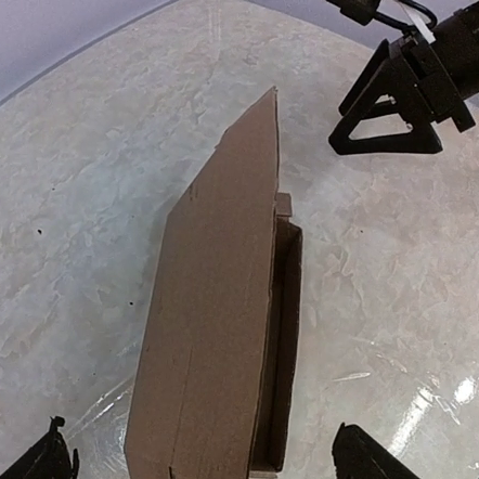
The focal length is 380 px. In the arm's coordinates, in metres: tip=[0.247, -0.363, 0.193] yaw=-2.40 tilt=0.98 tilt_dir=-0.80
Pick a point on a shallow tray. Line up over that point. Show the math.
Shallow tray: at (285, 325)
Going straight down, the gripper lands at: (214, 456)
Offset right in the image ≈ 0.058 m
Offset up in the image ≈ 0.096 m
Image right, in the arm's axes = (cos(yaw), sin(yaw)) = (cos(-2.40), sin(-2.40)) = (-0.737, -0.675)
Image up, in the arm's axes = (-sin(yaw), cos(yaw)) = (0.675, -0.737)
Move = offset right × image right + offset up × image up = 0.058 × (-0.737, -0.675) + 0.096 × (0.675, -0.737) = (0.022, -0.110) m
Goal = tip + move = (0.247, -0.363) + (0.022, -0.110) = (0.269, -0.473) m
Length of the move = √(0.022² + (-0.110)²) = 0.112 m
Lined up before moving (within 0.02 m)? 0.112 ≥ 0.02, so no
